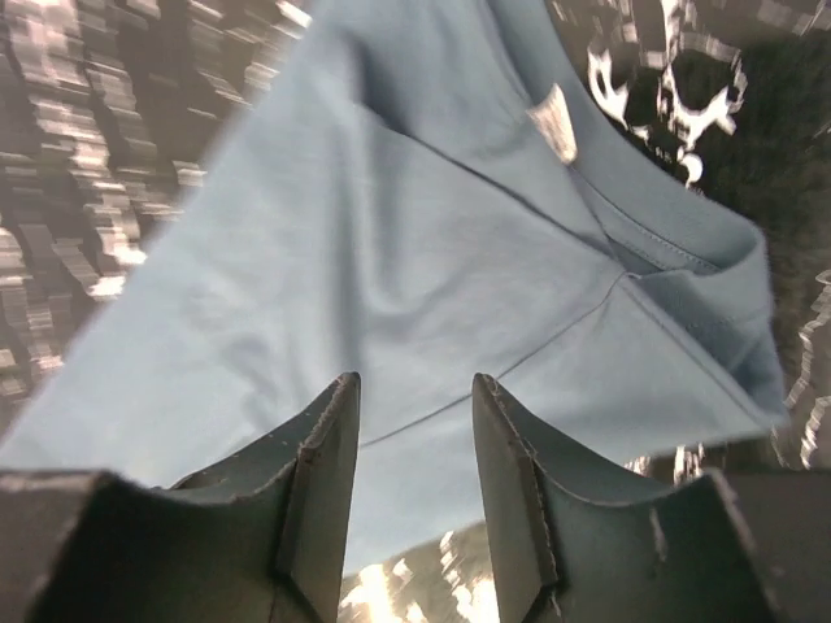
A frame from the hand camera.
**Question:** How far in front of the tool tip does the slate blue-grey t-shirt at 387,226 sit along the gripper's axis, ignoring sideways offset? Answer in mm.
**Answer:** About 117 millimeters

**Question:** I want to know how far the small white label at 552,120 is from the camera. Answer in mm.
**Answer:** About 211 millimeters

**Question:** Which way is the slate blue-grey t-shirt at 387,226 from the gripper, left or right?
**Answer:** Left

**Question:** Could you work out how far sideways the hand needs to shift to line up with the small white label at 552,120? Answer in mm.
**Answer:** Right 57 millimeters

